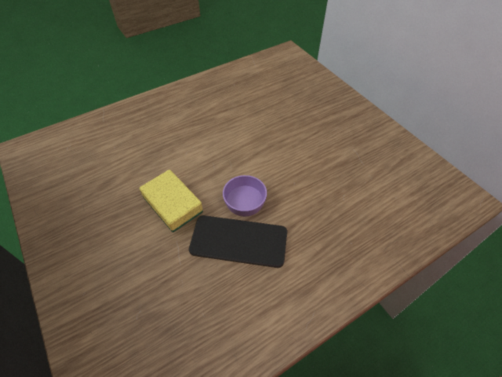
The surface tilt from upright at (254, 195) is 90 degrees.
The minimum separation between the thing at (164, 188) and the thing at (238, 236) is 0.6 cm.
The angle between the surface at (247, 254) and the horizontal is 0 degrees.
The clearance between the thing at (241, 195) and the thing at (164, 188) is 3.8 cm.
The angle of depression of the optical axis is 53 degrees.
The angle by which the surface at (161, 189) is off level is 0 degrees.
